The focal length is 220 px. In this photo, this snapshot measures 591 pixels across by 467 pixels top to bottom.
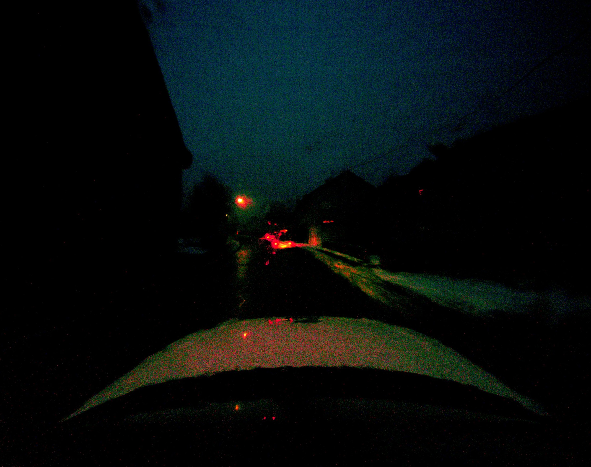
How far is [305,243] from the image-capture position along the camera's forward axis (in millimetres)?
28726

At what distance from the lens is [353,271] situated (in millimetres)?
8214

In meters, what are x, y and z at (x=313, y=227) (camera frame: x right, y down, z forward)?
(1.66, -0.51, 26.25)

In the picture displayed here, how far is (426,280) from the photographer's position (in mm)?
6832

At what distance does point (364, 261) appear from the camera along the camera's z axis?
1064 centimetres

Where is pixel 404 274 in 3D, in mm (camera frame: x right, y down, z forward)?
(3674, 1470, 7742)

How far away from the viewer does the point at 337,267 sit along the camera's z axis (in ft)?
30.9

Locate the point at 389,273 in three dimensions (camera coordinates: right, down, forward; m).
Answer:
(3.08, 1.40, 7.61)

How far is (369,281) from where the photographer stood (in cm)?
647

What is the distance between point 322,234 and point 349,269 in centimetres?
1478

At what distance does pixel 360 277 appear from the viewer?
23.0 ft

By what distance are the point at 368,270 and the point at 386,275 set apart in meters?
1.09

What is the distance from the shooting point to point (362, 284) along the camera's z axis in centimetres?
631

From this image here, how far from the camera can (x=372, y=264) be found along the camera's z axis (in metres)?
10.4
